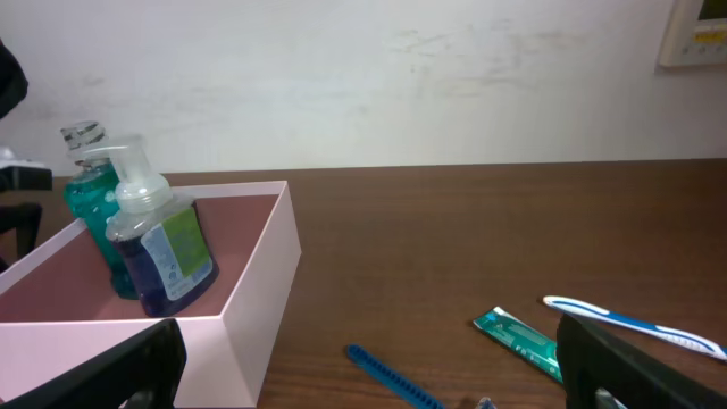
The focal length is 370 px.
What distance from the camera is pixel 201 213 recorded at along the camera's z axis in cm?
40.5

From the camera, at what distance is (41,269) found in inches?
12.09

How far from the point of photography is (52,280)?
317 millimetres

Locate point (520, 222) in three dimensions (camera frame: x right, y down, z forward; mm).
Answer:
(197, 23, 450)

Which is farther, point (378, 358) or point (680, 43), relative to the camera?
point (680, 43)

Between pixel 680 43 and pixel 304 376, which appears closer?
pixel 304 376

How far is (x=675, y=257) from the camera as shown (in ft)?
1.22

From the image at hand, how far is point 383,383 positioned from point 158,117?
0.60 metres

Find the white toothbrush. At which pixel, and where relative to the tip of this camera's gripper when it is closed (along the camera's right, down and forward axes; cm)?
(636, 325), offset (22.1, 6.3, 19.6)

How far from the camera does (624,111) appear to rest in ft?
1.79

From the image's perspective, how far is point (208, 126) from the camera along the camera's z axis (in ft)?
2.11

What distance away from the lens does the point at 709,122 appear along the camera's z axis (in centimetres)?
53.9

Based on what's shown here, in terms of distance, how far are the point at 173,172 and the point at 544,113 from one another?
2.163ft

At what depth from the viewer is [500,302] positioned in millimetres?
335

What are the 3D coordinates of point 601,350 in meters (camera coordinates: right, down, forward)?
(0.051, 0.031, 0.077)

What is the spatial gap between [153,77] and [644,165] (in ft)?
2.63

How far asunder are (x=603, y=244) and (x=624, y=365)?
15.46 inches

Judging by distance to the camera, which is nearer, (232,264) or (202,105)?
(232,264)

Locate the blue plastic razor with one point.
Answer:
(391,384)
